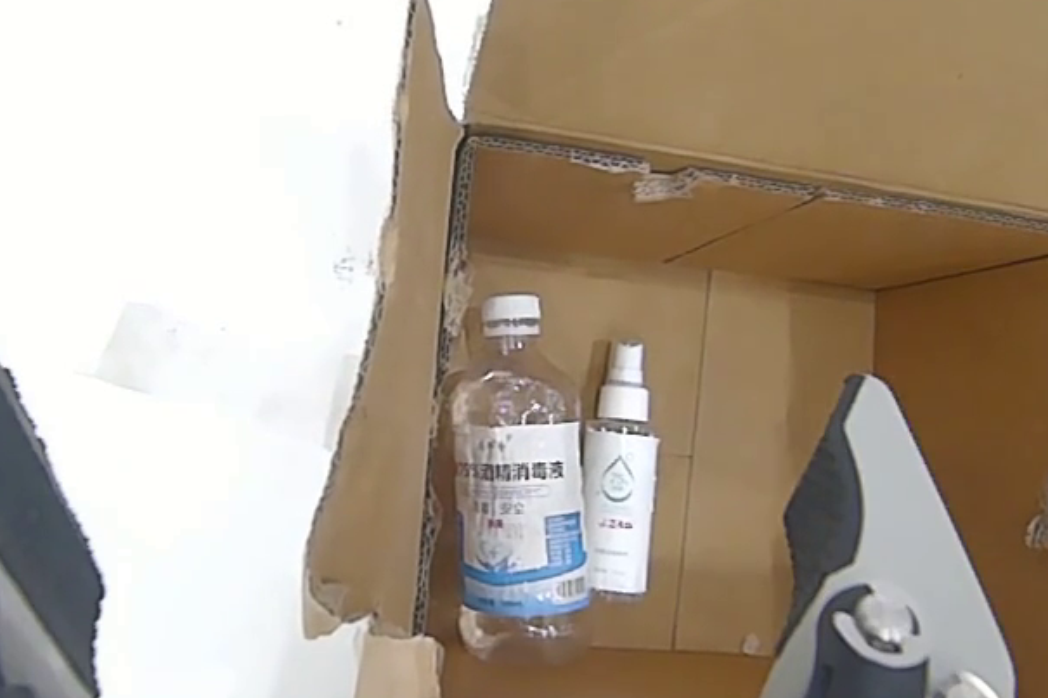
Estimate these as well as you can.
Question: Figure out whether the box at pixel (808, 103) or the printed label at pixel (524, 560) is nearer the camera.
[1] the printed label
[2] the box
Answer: [2] the box

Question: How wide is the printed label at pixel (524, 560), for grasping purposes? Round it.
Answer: 0.06 m.

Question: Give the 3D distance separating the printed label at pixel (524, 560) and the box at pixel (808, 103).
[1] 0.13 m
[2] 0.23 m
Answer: [2] 0.23 m

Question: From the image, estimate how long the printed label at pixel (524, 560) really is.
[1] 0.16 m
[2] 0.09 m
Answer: [2] 0.09 m

